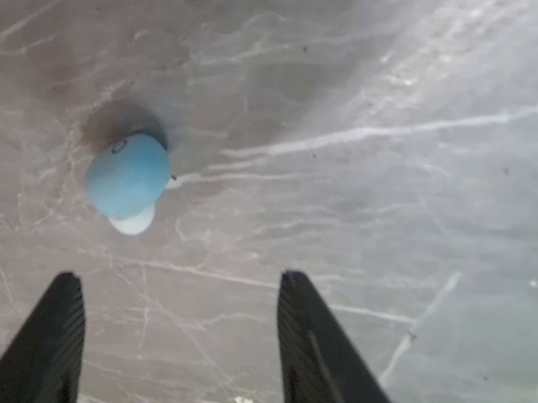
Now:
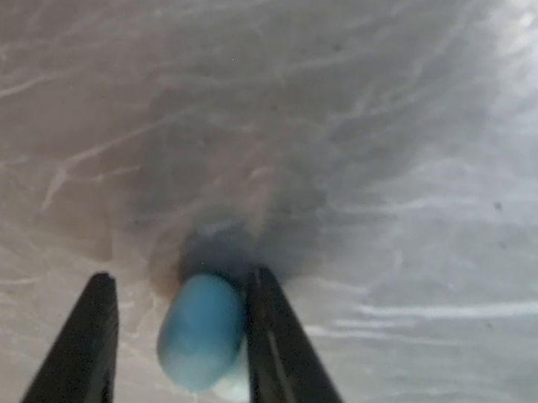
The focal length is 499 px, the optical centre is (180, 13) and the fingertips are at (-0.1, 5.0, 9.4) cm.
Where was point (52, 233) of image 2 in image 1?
out of view
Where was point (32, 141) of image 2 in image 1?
out of view
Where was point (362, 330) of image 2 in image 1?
[227, 173]
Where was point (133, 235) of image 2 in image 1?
[51, 101]
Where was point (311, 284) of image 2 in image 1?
[187, 134]
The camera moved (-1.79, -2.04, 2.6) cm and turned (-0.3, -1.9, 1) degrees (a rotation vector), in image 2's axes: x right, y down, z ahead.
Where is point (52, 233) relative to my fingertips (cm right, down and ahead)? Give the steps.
In image 1: out of view, so can't triangulate
Estimated depth ~ 10.5 cm
Right of the camera ~ -2.7 cm
Down from the camera ~ 4.4 cm
From the fingertips = (right, down, depth) - fingertips = (-2.7, 4.4, 10.5) - (-0.1, 5.0, 9.4) = (-2.6, -0.6, 1.1) cm
Would the fingertips close on that exact spot? maybe
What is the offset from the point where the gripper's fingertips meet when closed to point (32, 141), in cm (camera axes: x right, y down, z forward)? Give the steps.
In image 1: out of view, so can't triangulate
Estimated depth ~ 9.3 cm
Right of the camera ~ -2.8 cm
Down from the camera ~ 2.2 cm
From the fingertips = (right, down, depth) - fingertips = (-2.8, 2.2, 9.3) - (-0.1, 5.0, 9.4) = (-2.7, -2.8, -0.1) cm
Would the fingertips close on that exact spot? no
